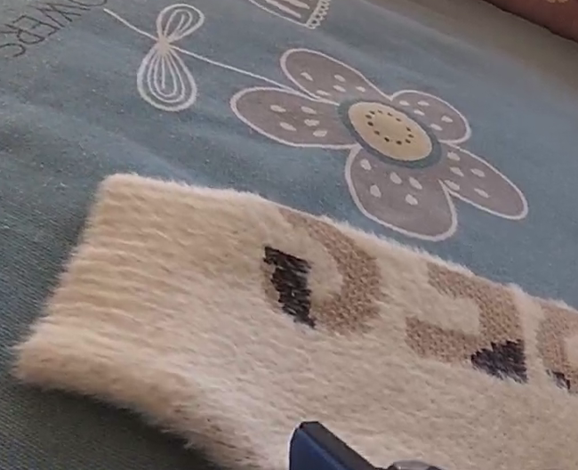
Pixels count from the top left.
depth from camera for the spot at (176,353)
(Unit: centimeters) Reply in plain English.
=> The z-distance from the camera to the spot at (176,353) is 19.7cm.
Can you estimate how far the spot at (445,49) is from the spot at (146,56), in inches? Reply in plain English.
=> Straight-line distance, the spot at (146,56) to the spot at (445,49): 10.5in.
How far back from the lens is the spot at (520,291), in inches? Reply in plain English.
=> Along the camera's viewing axis, the spot at (520,291) is 11.0in out.
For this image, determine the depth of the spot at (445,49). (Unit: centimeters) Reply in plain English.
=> In this image, the depth of the spot at (445,49) is roughly 52.1cm.
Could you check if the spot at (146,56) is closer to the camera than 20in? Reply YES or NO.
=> YES
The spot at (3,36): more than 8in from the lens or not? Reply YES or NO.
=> YES
